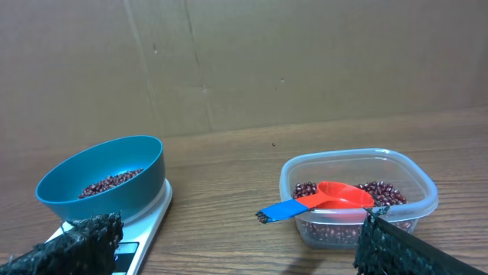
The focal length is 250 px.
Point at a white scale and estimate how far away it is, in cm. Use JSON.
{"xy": [141, 224], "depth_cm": 34.1}
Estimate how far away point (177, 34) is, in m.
0.565
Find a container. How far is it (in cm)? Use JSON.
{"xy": [329, 226], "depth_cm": 25.6}
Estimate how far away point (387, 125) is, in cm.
54.2
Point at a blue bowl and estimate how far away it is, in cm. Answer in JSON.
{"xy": [131, 153], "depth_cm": 42.7}
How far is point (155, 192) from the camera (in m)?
0.346
